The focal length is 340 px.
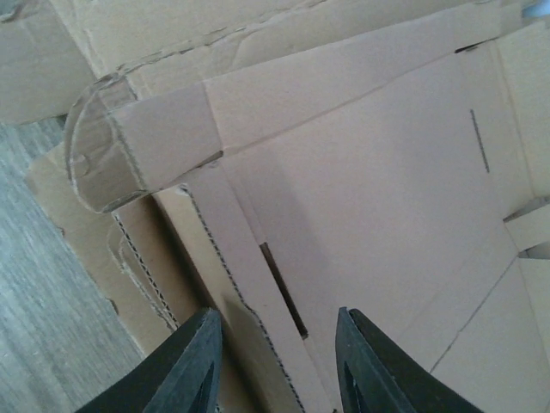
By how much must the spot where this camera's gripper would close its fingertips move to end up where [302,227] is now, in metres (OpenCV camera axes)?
(0.013, -0.024, 0.069)

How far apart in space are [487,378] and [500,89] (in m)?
0.204

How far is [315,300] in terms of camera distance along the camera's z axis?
16.1 cm

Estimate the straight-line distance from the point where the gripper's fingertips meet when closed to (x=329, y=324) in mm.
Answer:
74

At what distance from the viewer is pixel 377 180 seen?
19.2 centimetres

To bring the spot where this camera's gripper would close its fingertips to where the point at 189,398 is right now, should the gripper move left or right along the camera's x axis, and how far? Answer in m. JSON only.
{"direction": "left", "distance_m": 0.020}

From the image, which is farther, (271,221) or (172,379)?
(271,221)

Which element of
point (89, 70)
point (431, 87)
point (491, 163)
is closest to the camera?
point (89, 70)

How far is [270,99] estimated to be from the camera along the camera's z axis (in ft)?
0.468

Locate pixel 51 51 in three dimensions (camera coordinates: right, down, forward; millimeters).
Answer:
(-106, -75, 159)

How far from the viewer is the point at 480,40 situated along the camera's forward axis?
0.768ft

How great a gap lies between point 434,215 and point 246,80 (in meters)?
0.149

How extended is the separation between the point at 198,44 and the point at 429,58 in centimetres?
14.5

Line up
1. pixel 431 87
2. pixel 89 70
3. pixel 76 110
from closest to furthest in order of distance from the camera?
1. pixel 76 110
2. pixel 89 70
3. pixel 431 87

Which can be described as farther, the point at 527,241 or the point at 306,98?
the point at 527,241

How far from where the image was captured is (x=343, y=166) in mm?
179

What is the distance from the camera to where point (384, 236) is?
7.62 inches

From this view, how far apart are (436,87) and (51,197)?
0.754ft

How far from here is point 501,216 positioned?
0.824 ft

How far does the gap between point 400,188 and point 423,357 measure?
99mm

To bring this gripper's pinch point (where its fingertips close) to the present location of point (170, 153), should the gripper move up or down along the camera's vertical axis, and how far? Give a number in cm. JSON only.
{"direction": "up", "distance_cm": 5.2}

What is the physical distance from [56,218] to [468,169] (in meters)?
0.253

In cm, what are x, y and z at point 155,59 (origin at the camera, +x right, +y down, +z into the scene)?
(-6.1, -7.6, 17.3)

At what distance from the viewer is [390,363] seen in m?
0.063

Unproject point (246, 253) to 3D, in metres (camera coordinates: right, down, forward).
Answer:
(-0.009, 0.016, 0.117)

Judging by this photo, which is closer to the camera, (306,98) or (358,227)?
(306,98)

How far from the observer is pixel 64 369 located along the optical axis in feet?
0.571
